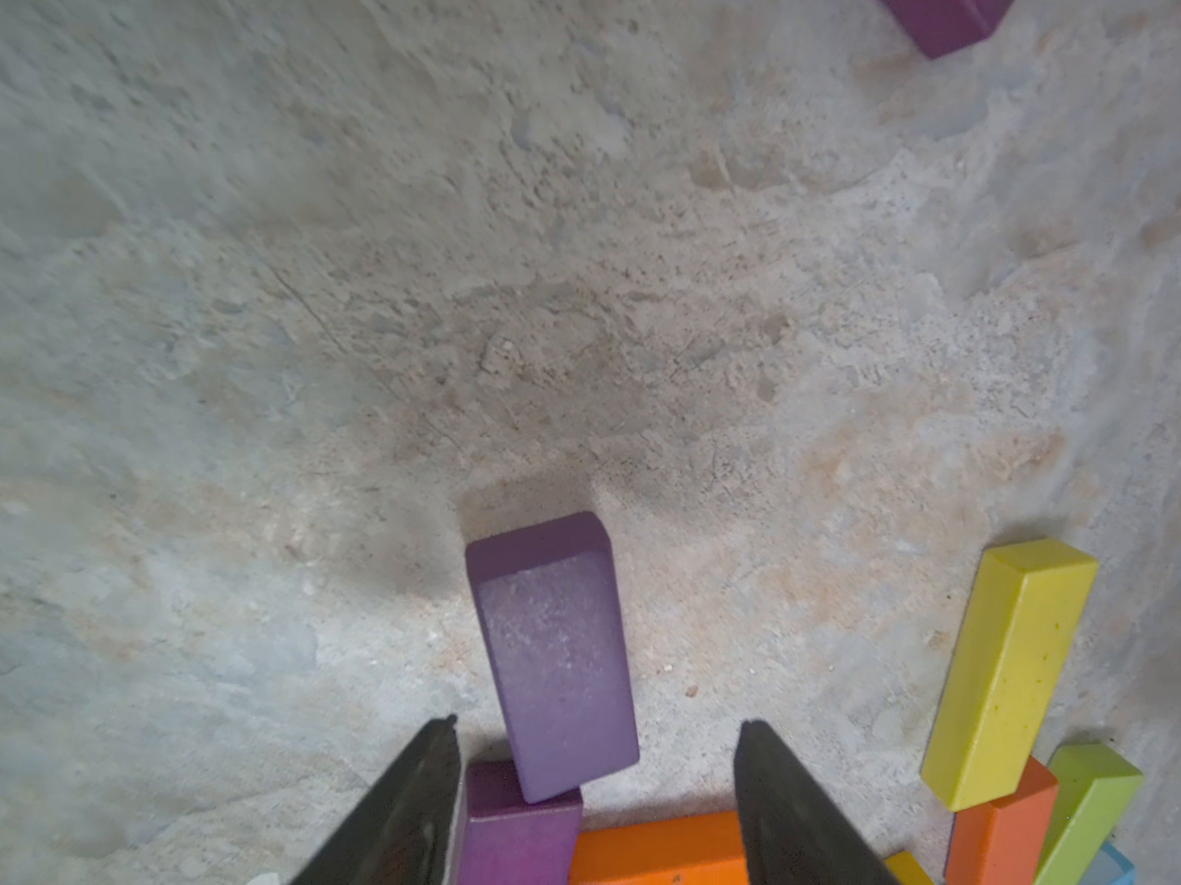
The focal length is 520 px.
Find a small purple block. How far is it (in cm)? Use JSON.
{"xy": [519, 838], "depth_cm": 12.2}
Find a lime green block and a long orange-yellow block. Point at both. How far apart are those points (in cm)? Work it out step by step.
Lime green block: at (1099, 779), depth: about 19.4 cm
Long orange-yellow block: at (1032, 588), depth: about 14.7 cm
Difference in the image plane: about 10.2 cm
Depth difference = 19.4 - 14.7 = 4.7 cm
Straight-line distance = sqrt(difference in the image plane^2 + depth difference^2) = sqrt(10.2^2 + 4.7^2) = 11.2 cm
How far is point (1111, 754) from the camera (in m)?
0.21
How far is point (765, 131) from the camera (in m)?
0.10
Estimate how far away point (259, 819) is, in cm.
11.7
